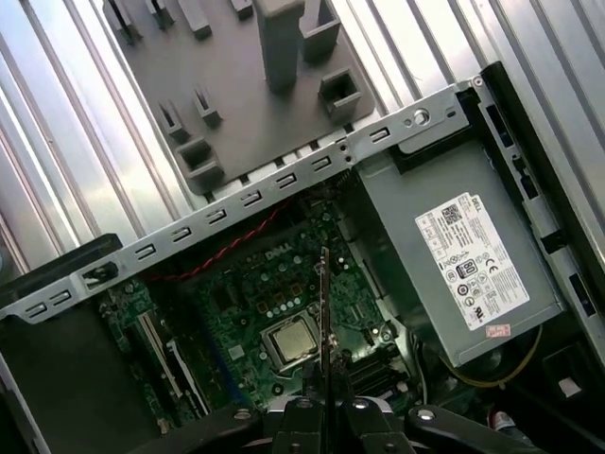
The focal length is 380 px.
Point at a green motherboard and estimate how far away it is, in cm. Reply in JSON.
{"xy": [209, 340], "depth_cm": 35.4}
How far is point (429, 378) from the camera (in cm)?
37.2
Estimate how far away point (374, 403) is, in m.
0.12
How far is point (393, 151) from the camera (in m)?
0.22
